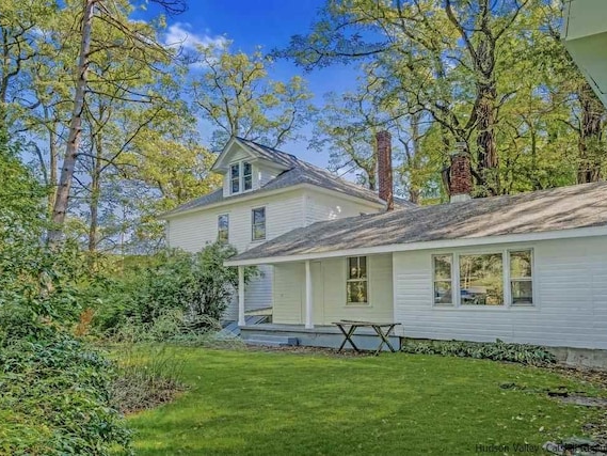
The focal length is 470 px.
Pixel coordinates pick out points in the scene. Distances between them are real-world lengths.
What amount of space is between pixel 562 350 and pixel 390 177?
33.4 ft

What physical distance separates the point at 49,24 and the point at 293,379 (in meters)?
11.0

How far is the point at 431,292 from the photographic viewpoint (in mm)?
11626

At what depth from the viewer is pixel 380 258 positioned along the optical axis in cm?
1373

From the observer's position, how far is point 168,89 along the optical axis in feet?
45.7

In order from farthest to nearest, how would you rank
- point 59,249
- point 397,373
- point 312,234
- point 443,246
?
point 312,234 → point 443,246 → point 397,373 → point 59,249

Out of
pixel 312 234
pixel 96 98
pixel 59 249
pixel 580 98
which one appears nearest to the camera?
pixel 59 249

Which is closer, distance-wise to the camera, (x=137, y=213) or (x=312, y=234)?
(x=312, y=234)

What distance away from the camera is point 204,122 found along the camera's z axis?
30.4 metres

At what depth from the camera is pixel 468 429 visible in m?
4.95

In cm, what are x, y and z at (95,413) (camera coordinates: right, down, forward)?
(-113, 101, 254)

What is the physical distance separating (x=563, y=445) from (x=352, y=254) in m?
8.34

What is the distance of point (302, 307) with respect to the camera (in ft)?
51.9

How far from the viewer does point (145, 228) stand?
22.8 m

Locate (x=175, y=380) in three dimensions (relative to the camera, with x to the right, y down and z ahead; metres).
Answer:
(-2.03, 2.41, 7.42)

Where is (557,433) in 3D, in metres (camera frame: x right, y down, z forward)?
(2.53, 2.04, 4.75)

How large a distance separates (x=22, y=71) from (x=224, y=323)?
14.7m

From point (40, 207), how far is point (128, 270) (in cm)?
1293

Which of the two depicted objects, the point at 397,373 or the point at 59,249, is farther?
the point at 397,373

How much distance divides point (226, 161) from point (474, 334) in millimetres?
13755

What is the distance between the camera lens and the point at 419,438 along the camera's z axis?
186 inches

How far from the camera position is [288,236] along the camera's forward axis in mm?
16587

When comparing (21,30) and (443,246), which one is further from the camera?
(21,30)
